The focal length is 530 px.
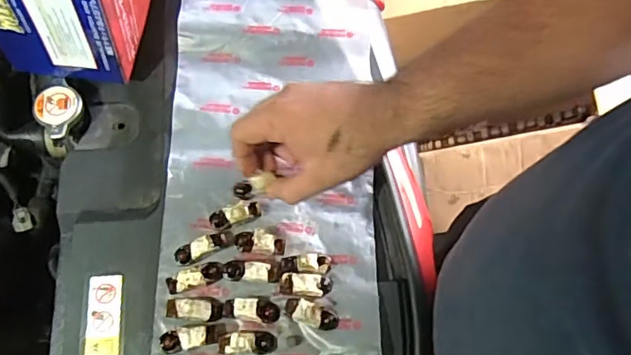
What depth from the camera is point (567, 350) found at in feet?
0.784

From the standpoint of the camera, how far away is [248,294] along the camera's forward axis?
0.443 meters

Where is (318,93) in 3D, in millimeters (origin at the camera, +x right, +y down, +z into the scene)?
(2, -61, 383)

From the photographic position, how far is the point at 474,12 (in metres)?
1.285

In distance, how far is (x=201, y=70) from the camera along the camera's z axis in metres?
0.503

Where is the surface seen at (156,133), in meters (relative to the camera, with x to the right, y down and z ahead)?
(-0.149, -0.041, 0.496)

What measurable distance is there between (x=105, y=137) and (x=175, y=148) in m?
0.078

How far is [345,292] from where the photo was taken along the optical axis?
45.0 centimetres

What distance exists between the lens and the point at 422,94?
365 millimetres

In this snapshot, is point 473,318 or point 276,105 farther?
point 276,105

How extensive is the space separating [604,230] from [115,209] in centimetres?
38.9

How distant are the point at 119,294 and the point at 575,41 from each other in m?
0.381

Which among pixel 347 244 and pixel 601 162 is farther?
pixel 347 244

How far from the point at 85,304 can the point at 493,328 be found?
0.313m

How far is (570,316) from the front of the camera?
0.785 ft

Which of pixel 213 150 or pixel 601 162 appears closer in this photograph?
pixel 601 162

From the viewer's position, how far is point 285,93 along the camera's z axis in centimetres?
38.7

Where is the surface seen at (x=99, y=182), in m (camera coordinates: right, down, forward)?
(-0.196, 0.005, 0.481)

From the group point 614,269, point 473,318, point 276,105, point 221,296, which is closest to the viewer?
point 614,269

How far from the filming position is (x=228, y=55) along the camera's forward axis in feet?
1.664

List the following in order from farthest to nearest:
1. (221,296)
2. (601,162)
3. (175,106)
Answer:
(175,106) → (221,296) → (601,162)

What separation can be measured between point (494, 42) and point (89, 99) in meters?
0.369

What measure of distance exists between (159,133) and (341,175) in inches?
7.98
